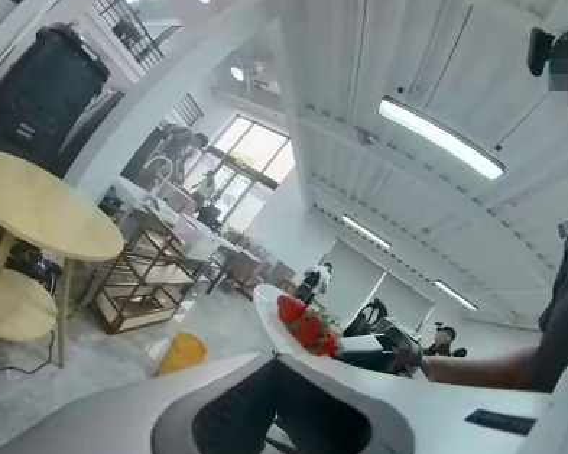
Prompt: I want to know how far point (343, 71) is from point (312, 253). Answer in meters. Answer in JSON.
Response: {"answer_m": 2.71}

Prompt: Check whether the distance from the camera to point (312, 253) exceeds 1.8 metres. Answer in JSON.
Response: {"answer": true}

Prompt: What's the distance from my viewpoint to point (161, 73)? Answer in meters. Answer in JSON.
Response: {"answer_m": 1.10}

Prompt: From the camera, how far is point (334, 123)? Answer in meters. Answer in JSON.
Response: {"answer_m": 2.68}

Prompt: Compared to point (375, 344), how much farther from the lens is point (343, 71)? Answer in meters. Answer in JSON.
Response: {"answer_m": 1.72}

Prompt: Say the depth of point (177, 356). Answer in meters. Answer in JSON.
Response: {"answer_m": 1.03}

